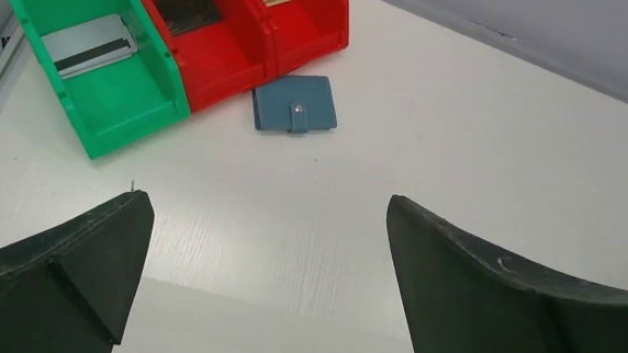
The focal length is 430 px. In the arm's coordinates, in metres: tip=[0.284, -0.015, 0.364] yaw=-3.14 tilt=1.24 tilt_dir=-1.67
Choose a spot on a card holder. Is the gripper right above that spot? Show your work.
Card holder: pixel (293, 104)
Where the gripper would land: (188, 269)
Error right in the image ≈ 0.114 m
Error up in the image ≈ 0.208 m
Image right, in the arm's axes = (cos(yaw), sin(yaw)) = (cos(-3.14), sin(-3.14)) = (-1.000, -0.002)
Image up, in the arm's axes = (-sin(yaw), cos(yaw)) = (0.002, -1.000)
Move = error right · image right + error up · image up = 0.114 · (-1.000, -0.002) + 0.208 · (0.002, -1.000) = (-0.114, -0.208) m
Goal = tip + move = (0.284, -0.015) + (-0.114, -0.208) = (0.170, -0.223) m
Distance to move = √((-0.114)² + (-0.208)²) = 0.237 m
Lined up (within 0.02 m)? 0.237 ≥ 0.02, so no
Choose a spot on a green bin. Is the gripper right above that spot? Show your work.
Green bin: pixel (134, 121)
Where the gripper would land: (188, 269)
Error right in the image ≈ -0.073 m
Error up in the image ≈ 0.151 m
Image right, in the arm's axes = (cos(yaw), sin(yaw)) = (cos(-3.14), sin(-3.14)) = (-1.000, -0.002)
Image up, in the arm's axes = (-sin(yaw), cos(yaw)) = (0.002, -1.000)
Move = error right · image right + error up · image up = -0.073 · (-1.000, -0.002) + 0.151 · (0.002, -1.000) = (0.073, -0.151) m
Goal = tip + move = (0.284, -0.015) + (0.073, -0.151) = (0.357, -0.166) m
Distance to move = √(0.073² + (-0.151)²) = 0.168 m
Lined up (within 0.02 m)? 0.168 ≥ 0.02, so no
